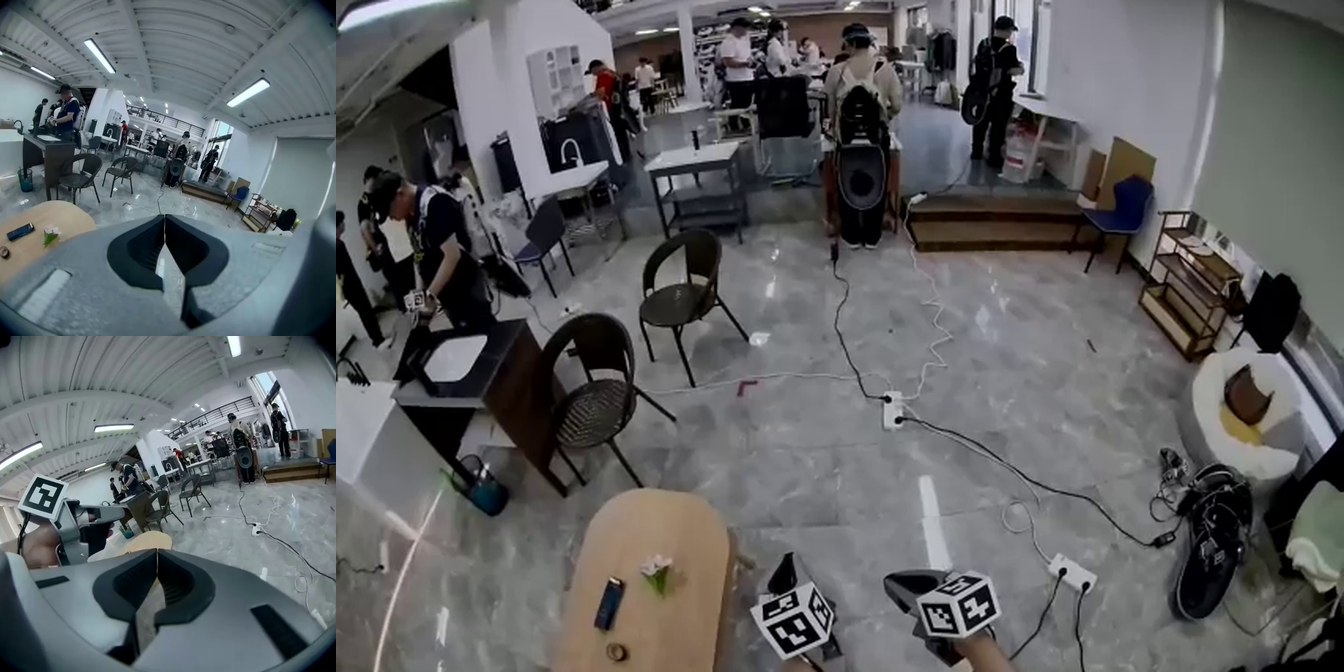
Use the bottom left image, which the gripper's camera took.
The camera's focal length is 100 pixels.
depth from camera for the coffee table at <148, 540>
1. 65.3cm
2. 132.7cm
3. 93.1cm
3

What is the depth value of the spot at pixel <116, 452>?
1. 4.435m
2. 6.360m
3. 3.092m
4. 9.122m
1

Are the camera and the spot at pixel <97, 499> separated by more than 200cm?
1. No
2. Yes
2

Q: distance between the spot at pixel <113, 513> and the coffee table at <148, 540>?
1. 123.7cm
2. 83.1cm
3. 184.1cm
2

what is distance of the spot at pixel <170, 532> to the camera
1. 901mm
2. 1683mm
2

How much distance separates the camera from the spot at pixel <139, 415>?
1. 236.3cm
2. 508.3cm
1

